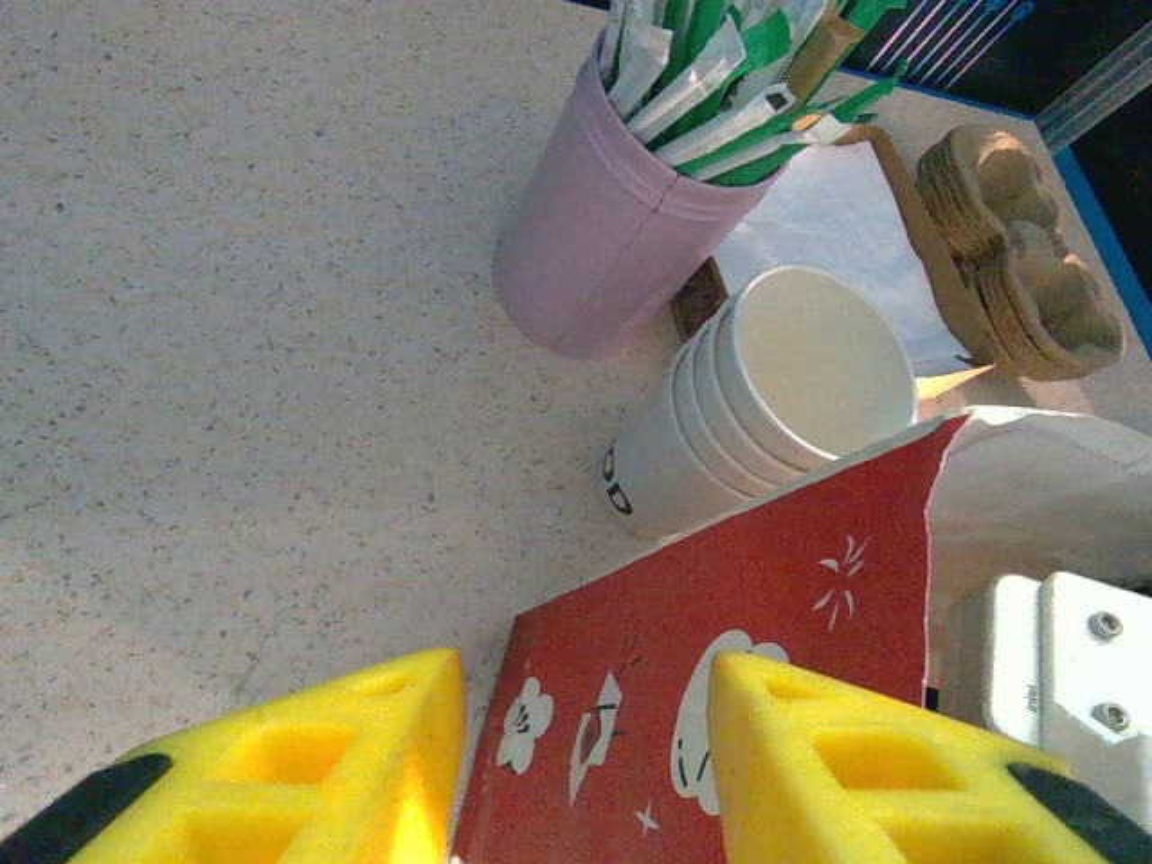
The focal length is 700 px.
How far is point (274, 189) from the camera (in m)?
0.392
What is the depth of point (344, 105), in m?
0.432
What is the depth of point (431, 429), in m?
0.373
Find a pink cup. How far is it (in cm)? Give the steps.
Pixel: (609, 233)
Opposite edges: (536, 167), (682, 285)
Apparent size = sqrt((682 - 536)^2 + (285 - 167)^2) = 188 px
Actual size: about 9.5 cm
Distance from the camera = focal length * actual size / apparent size = 700 * 9.5 / 188 = 35.4 cm
